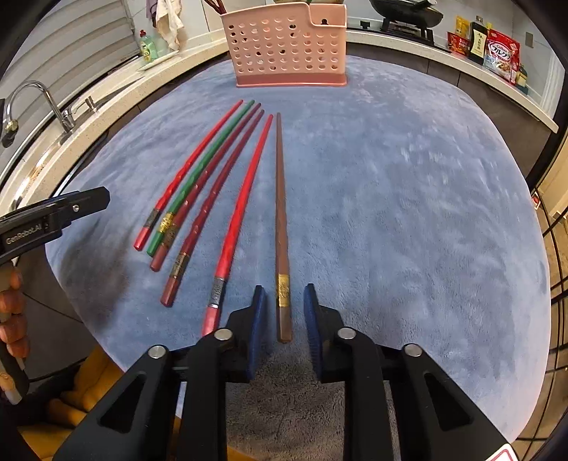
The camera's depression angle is 57 deg.
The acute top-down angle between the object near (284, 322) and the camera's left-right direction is 88 deg.
